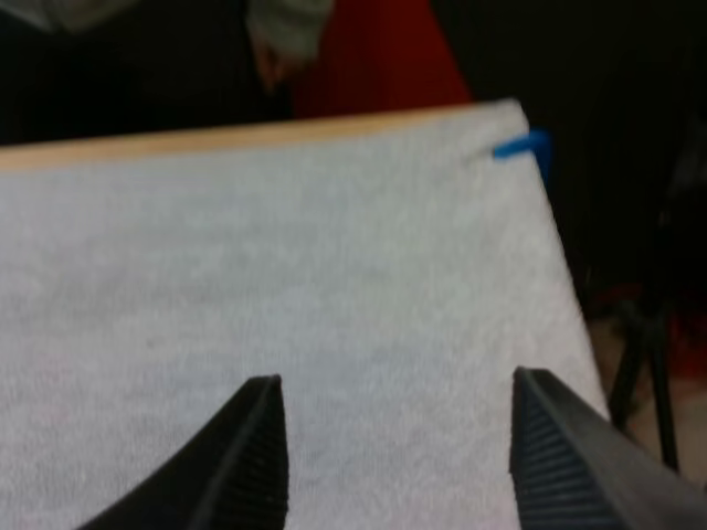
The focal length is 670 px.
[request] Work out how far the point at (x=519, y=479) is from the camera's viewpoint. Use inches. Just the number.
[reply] 4.8
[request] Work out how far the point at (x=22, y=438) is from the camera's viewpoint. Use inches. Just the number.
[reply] 18.6
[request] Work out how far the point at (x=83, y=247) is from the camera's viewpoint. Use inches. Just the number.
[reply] 23.5
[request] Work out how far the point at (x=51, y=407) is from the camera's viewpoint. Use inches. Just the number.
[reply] 19.2
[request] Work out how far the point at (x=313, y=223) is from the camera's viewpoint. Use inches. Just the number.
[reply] 23.4
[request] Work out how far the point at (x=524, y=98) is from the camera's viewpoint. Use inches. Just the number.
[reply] 39.8
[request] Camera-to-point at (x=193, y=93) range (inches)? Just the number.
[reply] 31.0
